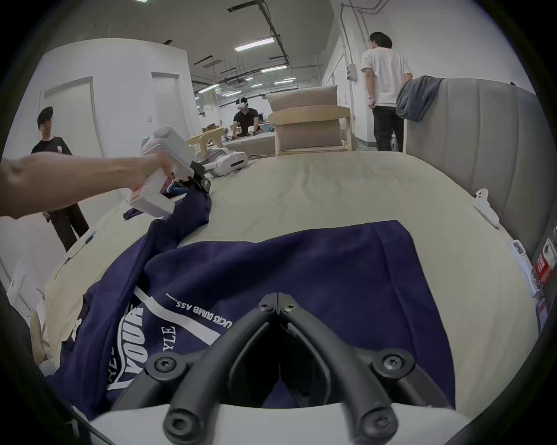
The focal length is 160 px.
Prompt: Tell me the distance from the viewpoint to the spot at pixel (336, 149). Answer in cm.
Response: Close to 92.4 cm.

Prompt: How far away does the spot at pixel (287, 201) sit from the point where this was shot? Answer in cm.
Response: Maybe 36.2 cm.

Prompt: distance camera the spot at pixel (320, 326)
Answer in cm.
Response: Close to 7.0 cm.

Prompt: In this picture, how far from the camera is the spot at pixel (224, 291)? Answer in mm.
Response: Maybe 171 mm.

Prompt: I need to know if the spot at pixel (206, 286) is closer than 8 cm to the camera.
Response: no

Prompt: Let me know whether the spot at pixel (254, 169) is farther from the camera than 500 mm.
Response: yes

